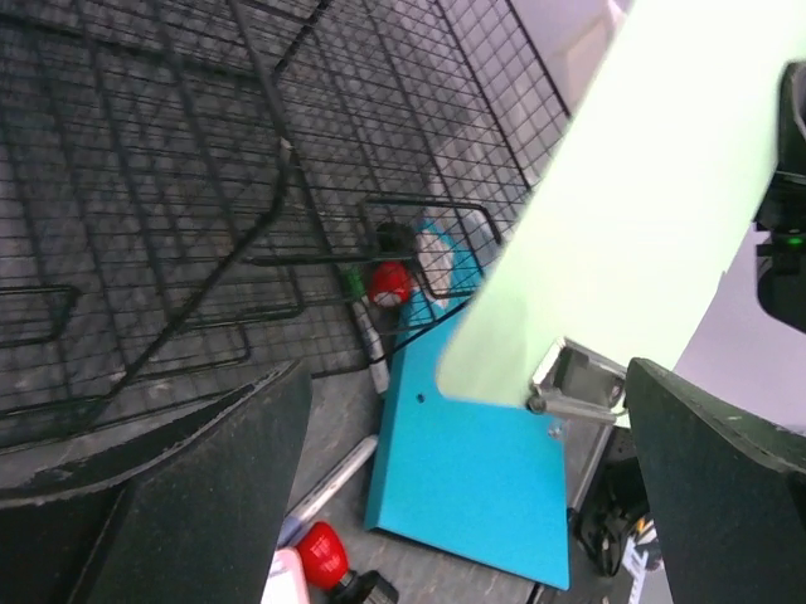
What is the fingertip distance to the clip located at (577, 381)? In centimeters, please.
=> From the end effector fingertips to the clip located at (577, 381) it is 6.3 centimeters.
